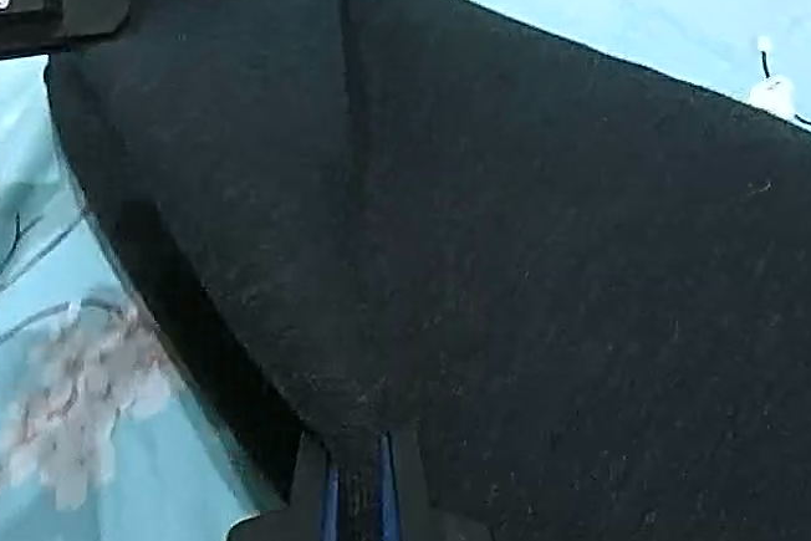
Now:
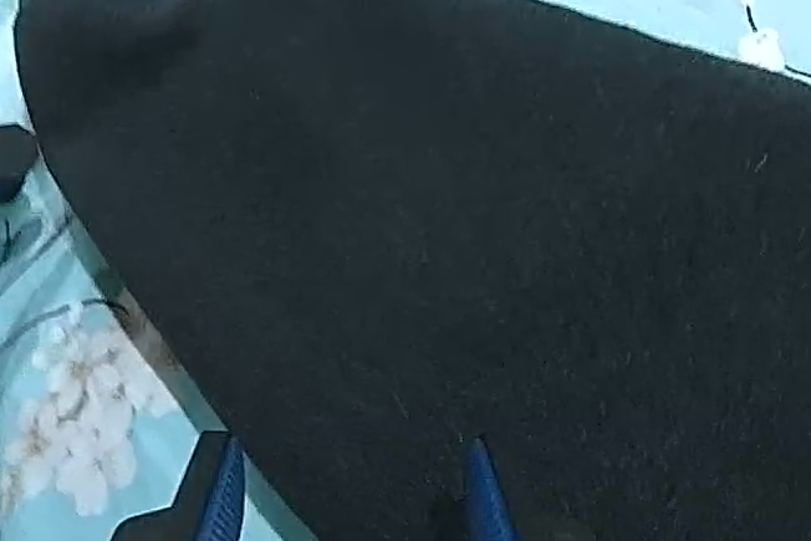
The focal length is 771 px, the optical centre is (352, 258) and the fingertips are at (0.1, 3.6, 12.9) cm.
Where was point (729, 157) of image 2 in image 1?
[729, 183]
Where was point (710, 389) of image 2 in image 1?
[697, 414]
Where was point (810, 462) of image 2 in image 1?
[794, 502]
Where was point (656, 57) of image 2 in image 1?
[664, 93]
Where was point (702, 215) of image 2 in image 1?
[697, 236]
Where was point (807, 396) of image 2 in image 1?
[794, 433]
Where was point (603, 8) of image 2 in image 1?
[621, 47]
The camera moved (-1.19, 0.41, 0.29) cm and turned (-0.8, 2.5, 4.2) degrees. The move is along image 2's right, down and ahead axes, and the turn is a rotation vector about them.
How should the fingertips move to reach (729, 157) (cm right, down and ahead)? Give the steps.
Same point in image 1: (729, 183)
Lens distortion: too large to triangulate
Depth by eye ≈ 16.6 cm
Right of the camera ≈ 8.9 cm
Down from the camera ≈ -2.4 cm
From the fingertips = (right, down, depth) - fingertips = (8.9, -2.4, 16.6) - (0.1, 3.6, 12.9) = (8.8, -6.0, 3.7) cm
Would closing now pinch that exact spot? no
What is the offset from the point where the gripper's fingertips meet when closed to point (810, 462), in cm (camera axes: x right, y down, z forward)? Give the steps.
Same point in image 1: (794, 502)
Lens distortion: too large to triangulate
Depth by eye ≈ 13.2 cm
Right of the camera ≈ 9.3 cm
Down from the camera ≈ 4.1 cm
From the fingertips = (right, down, depth) - fingertips = (9.3, 4.1, 13.2) - (0.1, 3.6, 12.9) = (9.2, 0.5, 0.3) cm
Would closing now pinch that exact spot? no
